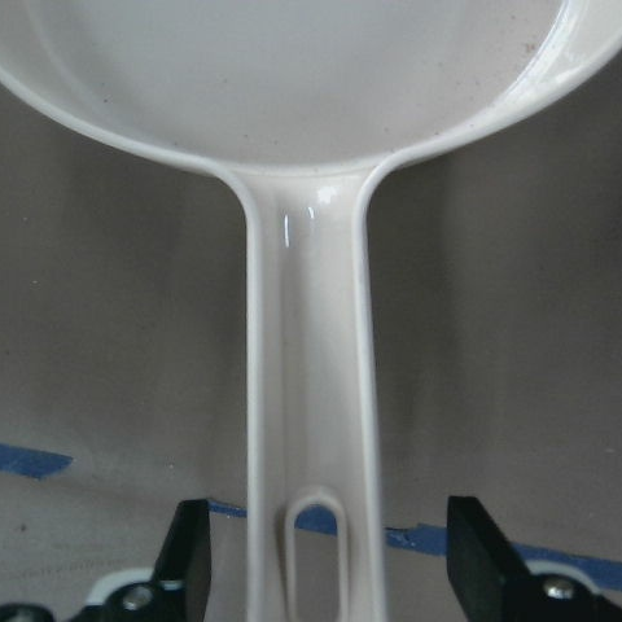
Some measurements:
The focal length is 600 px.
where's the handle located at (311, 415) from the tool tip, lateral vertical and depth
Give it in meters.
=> left 0.005 m, up 0.038 m, back 0.023 m
